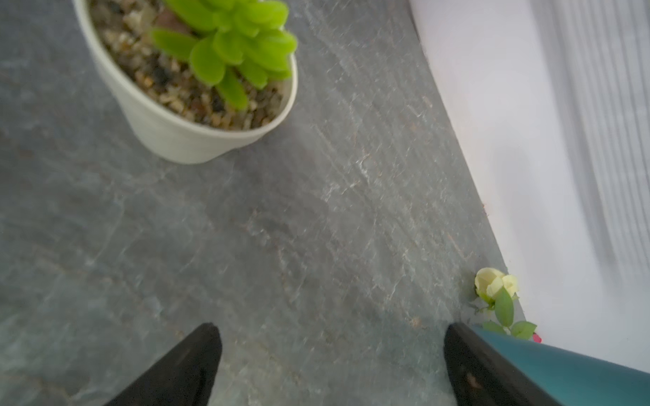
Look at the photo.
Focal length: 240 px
Say the depth of point (352, 194).
(A) 28.2 centimetres (B) 65.0 centimetres (C) 42.8 centimetres
A
I'd like the distance from the camera to point (507, 324).
(A) 77.9 centimetres (B) 41.1 centimetres
B
How far do you reckon point (425, 158) is from point (352, 194)?
(A) 11.4 centimetres (B) 20.0 centimetres
B
